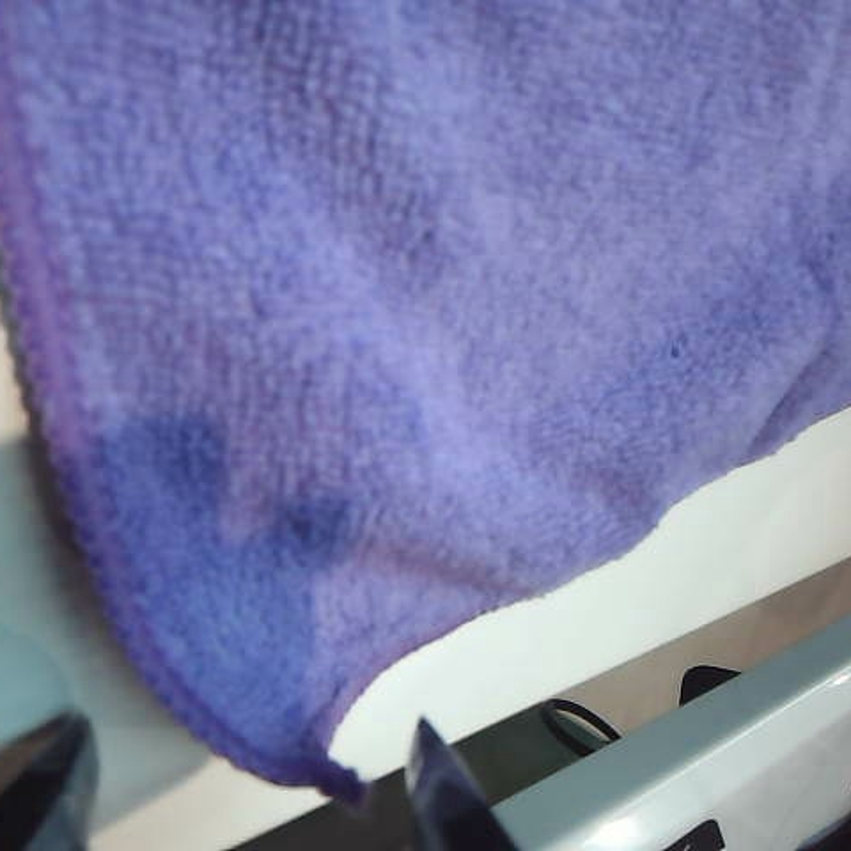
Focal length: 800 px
Input: what in-plane offset gets the end effector aligned with the cloth located at (399,296) in the wrist cam view
Measure in mm. Return JSON. Count left and down as positive.
Output: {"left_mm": -18, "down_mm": -41}
Input: Going 20 mm along the direction the fingers point: short of the cloth located at (399,296) still? Return JSON.
Output: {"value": true}
